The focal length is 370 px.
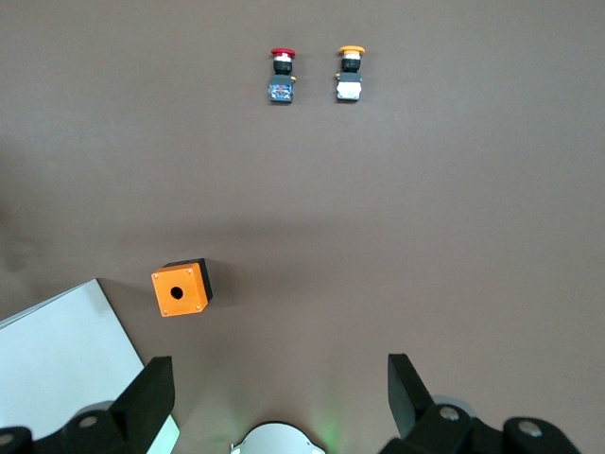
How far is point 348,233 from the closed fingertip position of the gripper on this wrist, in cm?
48.1

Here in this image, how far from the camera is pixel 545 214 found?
60.8cm

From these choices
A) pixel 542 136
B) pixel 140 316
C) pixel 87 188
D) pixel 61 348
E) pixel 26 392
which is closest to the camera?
pixel 26 392

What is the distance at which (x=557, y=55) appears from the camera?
0.561 metres

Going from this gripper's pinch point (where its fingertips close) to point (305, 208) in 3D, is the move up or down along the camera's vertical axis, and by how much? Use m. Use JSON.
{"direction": "up", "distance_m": 0.094}

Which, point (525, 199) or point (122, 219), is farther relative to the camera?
point (122, 219)

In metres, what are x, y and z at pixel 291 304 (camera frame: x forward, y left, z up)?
(0.666, 0.024, -0.137)

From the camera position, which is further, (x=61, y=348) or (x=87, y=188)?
(x=87, y=188)

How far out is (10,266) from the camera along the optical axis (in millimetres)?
681

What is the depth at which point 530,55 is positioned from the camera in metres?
0.563

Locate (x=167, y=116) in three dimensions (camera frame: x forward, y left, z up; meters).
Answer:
(0.613, 0.231, 0.188)

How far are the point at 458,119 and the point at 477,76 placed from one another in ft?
0.232

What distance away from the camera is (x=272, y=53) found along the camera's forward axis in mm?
563

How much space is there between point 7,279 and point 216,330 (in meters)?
0.411

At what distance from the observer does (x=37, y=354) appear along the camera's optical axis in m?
0.495

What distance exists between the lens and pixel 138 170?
634 mm

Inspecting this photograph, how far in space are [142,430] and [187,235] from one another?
554 millimetres

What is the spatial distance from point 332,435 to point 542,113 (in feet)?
2.256

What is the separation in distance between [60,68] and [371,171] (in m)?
0.551

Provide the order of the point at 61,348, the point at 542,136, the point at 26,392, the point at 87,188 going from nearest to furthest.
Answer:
the point at 26,392
the point at 61,348
the point at 542,136
the point at 87,188

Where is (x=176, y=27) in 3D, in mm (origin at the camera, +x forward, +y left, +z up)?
(585, 207, 323)

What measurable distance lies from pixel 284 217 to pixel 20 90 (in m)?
0.499

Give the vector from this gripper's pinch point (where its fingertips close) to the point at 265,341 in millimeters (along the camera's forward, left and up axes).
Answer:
(520, 63, -152)

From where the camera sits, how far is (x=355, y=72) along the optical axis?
0.566 meters

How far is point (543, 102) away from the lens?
1.887ft

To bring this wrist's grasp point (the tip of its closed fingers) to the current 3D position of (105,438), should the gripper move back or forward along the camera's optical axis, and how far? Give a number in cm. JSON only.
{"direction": "back", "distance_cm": 6.8}

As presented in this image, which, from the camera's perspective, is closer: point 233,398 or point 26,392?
point 26,392
